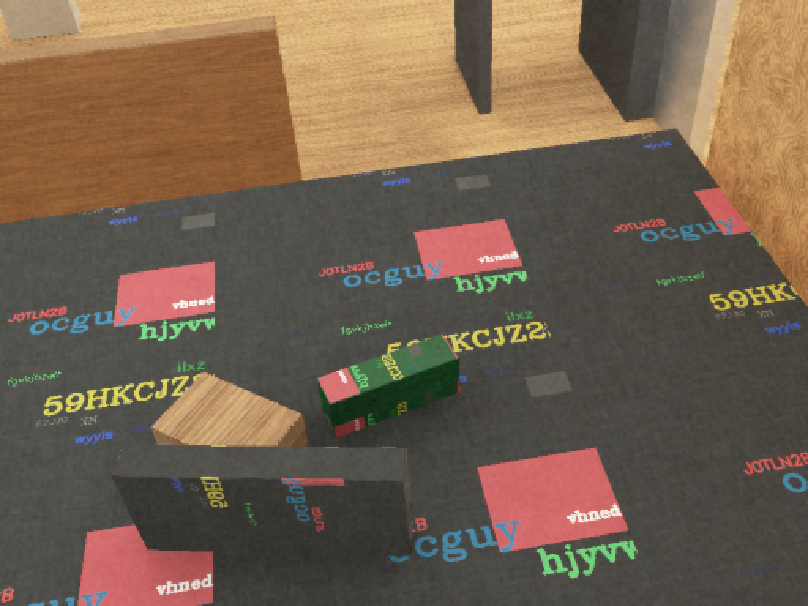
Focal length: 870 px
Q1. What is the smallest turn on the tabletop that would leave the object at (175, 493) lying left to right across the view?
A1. approx. 4°

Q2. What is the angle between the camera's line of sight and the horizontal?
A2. approx. 43°

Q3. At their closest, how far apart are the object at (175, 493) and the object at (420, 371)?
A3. approx. 9.1 cm

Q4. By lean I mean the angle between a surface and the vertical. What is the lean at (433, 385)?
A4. approx. 0°

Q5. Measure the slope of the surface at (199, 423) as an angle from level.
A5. approx. 0°

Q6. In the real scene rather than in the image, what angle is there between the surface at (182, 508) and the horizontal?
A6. approx. 90°

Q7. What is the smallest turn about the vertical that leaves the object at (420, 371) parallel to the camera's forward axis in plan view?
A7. approx. 70°

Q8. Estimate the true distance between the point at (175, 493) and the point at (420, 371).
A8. approx. 24.9 cm

